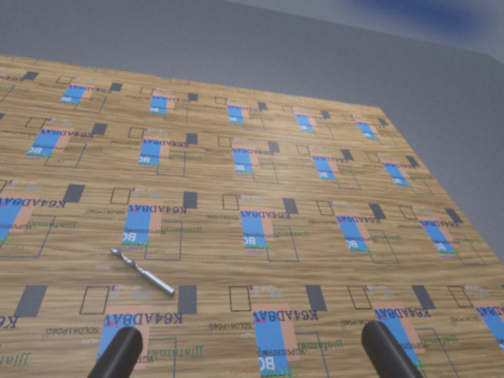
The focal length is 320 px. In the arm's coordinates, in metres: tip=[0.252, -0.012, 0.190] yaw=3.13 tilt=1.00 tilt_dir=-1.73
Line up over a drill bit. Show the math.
Drill bit: pixel (145, 273)
Where the gripper would land if lowered straight down: below the image
Gap right in the image ≈ -0.086 m
Gap up in the image ≈ 0.170 m
Image right, in the arm's axes = (cos(yaw), sin(yaw)) = (cos(3.13), sin(3.13)) = (-1.000, 0.012)
Image up, in the arm's axes = (-sin(yaw), cos(yaw)) = (-0.012, -1.000)
Move = gap right × image right + gap up × image up = -0.086 × (-1.000, 0.012) + 0.170 × (-0.012, -1.000) = (0.084, -0.171) m
Target = tip + move = (0.252, -0.012) + (0.084, -0.171) = (0.336, -0.183) m
Length of the move = √(0.084² + (-0.171)²) = 0.191 m
Lined up already (within 0.02 m)? 0.191 ≥ 0.02, so no
